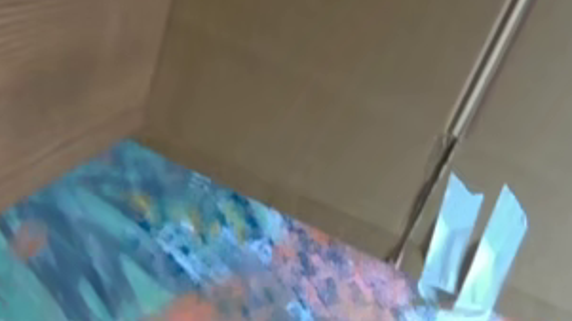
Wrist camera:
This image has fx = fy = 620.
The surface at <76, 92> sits 0.739 meters from the camera.
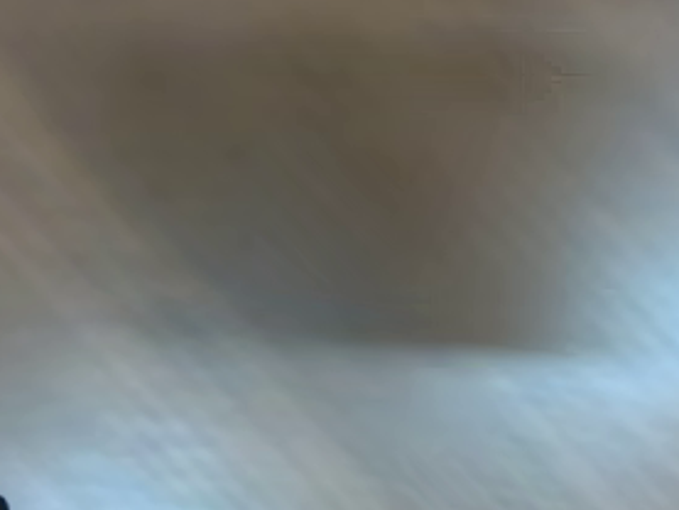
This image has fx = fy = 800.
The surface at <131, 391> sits 0.215 meters from the camera.
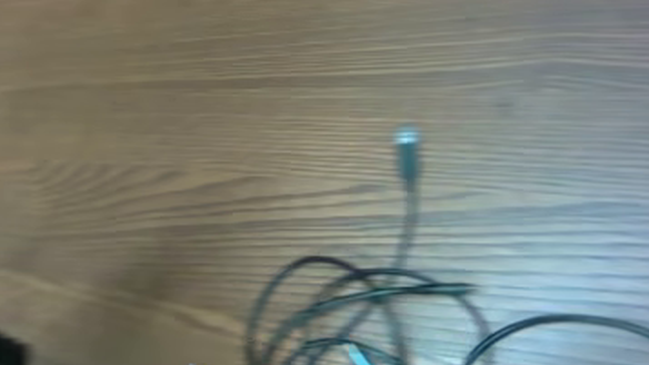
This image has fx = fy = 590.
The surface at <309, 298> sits 0.464 meters from the camera.
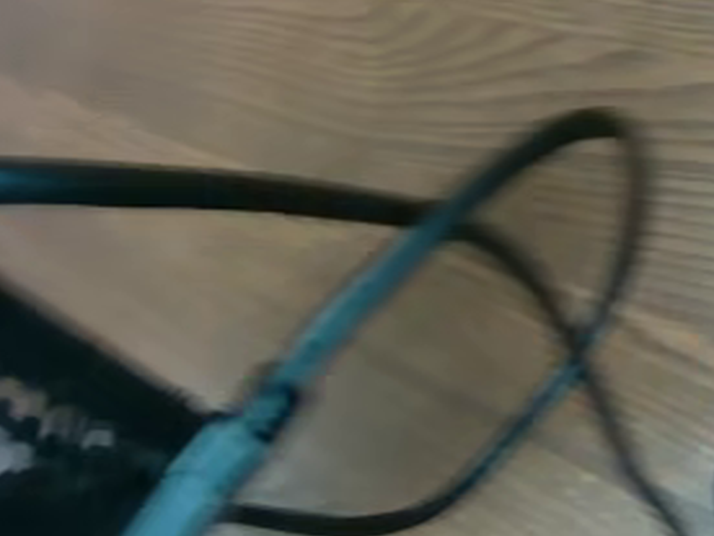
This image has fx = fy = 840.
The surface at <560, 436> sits 0.400 meters from the camera.
